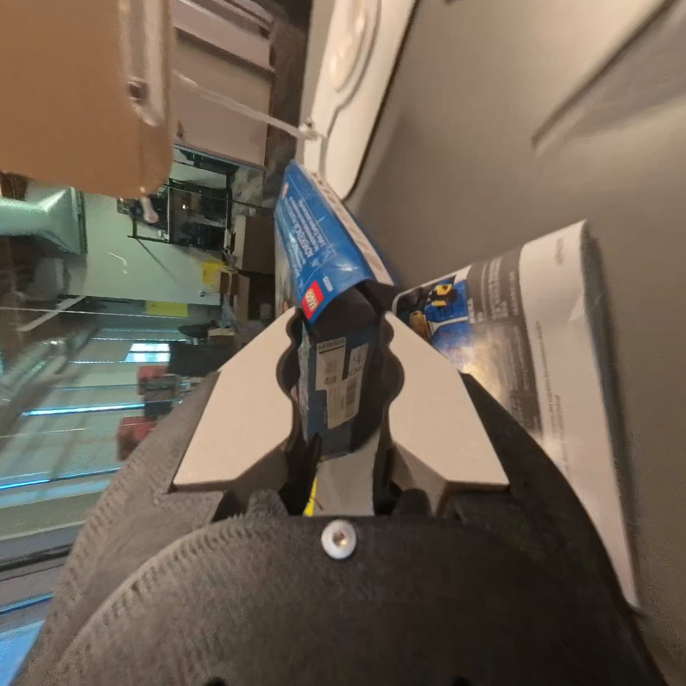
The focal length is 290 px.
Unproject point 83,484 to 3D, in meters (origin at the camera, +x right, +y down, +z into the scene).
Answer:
(-2.996, 1.629, 3.317)

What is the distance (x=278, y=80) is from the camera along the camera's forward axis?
9.690 feet

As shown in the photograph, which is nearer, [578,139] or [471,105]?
[578,139]

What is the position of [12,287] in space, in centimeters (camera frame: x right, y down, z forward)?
(-472.4, -78.9, 411.6)

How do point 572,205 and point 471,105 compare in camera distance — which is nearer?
point 572,205

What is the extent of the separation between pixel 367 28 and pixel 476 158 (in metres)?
0.188

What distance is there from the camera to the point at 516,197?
5.34 inches

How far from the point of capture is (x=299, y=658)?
38 mm

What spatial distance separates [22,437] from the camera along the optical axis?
376.2 cm

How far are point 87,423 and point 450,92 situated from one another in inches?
226.77

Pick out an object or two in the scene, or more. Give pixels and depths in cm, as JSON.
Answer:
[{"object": "white panel", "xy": [345, 55], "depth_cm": 26.4}, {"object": "printed booklet", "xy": [520, 315], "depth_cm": 12.0}, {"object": "blue toy box", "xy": [323, 237], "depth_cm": 14.5}, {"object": "grey table", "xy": [482, 130], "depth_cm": 15.1}, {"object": "wooden board", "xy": [74, 93], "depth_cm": 20.9}]

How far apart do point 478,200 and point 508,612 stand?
167 mm

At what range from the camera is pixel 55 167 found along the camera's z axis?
0.228 meters

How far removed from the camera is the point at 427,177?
0.186 m

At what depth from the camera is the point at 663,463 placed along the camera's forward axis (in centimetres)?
9.3

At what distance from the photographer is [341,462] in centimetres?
27.4

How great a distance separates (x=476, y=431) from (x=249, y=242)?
2.745m
